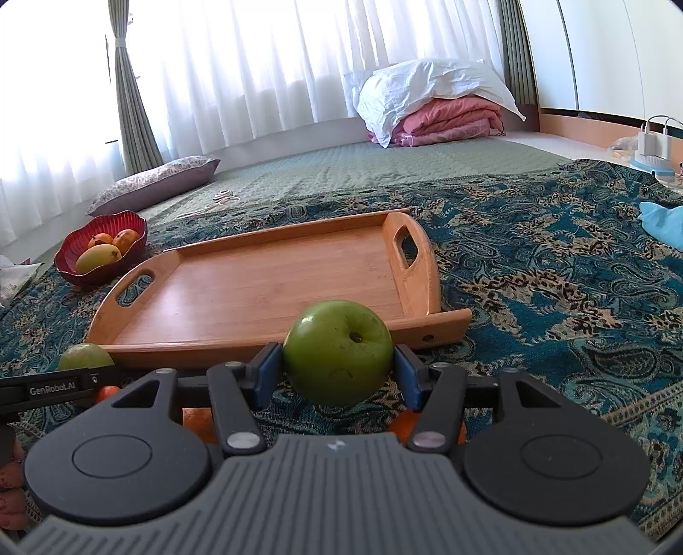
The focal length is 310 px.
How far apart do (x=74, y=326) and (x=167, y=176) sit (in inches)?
42.77

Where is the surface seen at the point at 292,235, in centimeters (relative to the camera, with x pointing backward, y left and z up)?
(-43.1, 6.2, 5.0)

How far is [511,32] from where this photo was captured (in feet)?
3.745

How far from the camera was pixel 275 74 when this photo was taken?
142.4cm

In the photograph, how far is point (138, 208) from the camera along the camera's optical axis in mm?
1208

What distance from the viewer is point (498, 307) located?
0.234 meters

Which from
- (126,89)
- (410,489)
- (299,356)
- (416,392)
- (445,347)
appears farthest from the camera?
(126,89)

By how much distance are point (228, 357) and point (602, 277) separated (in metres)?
0.336

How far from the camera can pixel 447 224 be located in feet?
1.298

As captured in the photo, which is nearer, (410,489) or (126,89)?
(410,489)

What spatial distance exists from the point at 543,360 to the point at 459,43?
179.4 centimetres

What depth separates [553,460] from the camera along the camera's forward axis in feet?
0.140

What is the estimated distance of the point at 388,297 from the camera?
0.876 feet

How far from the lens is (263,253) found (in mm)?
406

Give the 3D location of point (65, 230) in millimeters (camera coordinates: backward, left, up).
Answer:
(-1043, 1236, 187)

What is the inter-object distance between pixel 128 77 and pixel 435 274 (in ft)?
6.352

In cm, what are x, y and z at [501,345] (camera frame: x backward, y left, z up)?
(-19.4, -11.2, -5.0)

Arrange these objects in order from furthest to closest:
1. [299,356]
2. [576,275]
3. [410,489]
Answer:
[576,275] > [299,356] > [410,489]

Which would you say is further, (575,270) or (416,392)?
(575,270)

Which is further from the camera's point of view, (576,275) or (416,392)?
(576,275)

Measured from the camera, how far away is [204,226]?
2.061 ft

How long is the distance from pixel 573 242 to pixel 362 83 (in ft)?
4.729

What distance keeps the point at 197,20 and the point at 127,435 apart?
2.009 m
